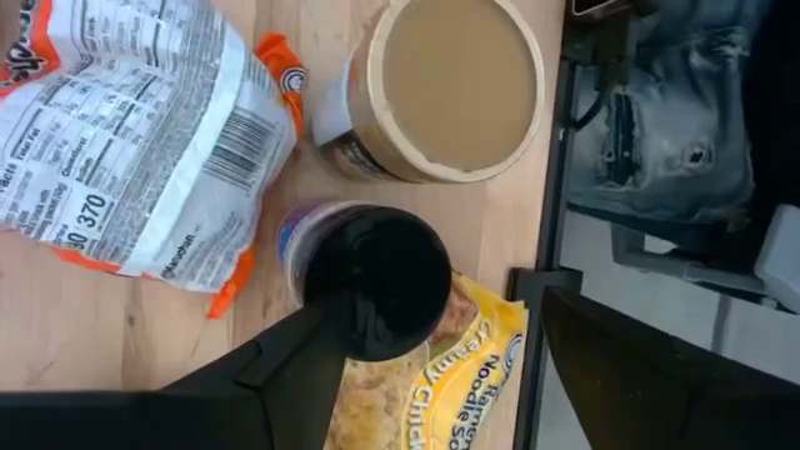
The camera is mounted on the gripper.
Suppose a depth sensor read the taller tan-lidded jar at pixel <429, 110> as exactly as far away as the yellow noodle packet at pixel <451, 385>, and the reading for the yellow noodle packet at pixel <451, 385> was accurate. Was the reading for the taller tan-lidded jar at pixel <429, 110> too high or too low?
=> too high
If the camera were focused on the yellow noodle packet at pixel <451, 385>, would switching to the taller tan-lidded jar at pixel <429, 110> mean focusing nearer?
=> yes
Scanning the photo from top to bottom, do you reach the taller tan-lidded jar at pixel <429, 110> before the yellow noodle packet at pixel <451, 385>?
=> yes
